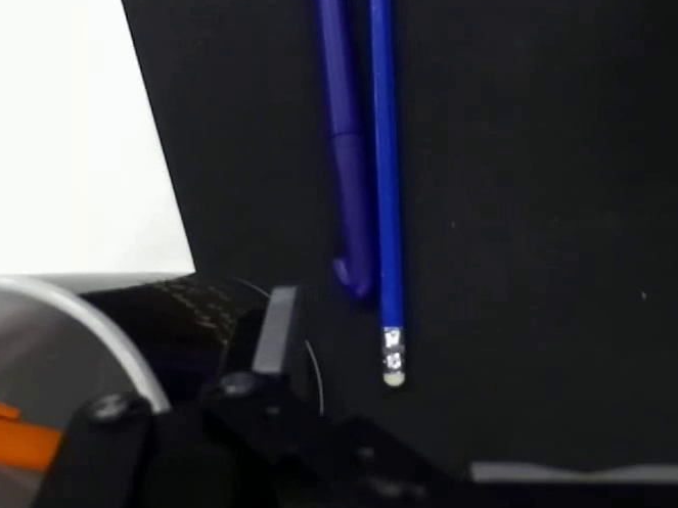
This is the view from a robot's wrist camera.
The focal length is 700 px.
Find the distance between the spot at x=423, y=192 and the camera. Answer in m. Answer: 0.225
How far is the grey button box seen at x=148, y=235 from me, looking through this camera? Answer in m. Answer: Not in this picture
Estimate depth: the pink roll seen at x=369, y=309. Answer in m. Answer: Not visible
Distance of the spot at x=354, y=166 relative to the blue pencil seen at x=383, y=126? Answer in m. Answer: 0.016
